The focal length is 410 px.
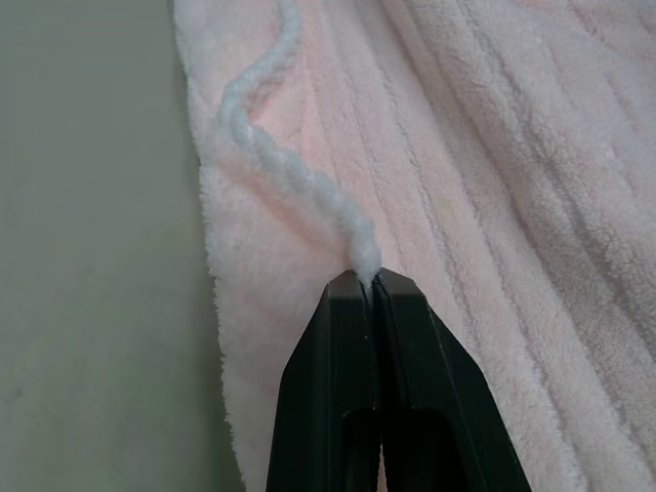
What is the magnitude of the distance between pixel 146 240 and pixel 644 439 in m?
0.159

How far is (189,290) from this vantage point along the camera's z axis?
13.3 centimetres

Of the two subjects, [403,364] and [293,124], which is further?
[293,124]

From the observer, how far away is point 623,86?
109mm

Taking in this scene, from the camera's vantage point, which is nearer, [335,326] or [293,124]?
[335,326]

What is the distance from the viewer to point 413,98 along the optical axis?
0.131 metres

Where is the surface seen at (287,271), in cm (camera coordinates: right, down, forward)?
(-1.1, 0.6, 10.4)

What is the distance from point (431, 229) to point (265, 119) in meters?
0.062

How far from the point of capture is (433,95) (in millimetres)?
128

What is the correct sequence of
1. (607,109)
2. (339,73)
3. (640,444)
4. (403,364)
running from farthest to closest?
(339,73) → (607,109) → (640,444) → (403,364)

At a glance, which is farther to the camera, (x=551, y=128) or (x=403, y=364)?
(x=551, y=128)

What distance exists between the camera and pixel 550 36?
12.0 centimetres

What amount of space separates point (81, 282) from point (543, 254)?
16.4 centimetres

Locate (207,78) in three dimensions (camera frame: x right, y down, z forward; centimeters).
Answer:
(-4.3, -6.0, 14.1)

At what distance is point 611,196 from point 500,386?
55mm

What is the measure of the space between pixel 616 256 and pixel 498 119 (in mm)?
49

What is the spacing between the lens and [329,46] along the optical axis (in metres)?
0.147

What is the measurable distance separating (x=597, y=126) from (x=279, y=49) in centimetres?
10.3

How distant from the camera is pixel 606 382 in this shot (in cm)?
9.0

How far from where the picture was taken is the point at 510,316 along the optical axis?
0.331 feet

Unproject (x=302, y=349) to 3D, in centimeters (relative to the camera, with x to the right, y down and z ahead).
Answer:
(-0.4, 1.7, 6.8)

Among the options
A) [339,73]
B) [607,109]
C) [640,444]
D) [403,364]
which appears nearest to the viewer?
[403,364]

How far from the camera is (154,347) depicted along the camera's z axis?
0.442ft
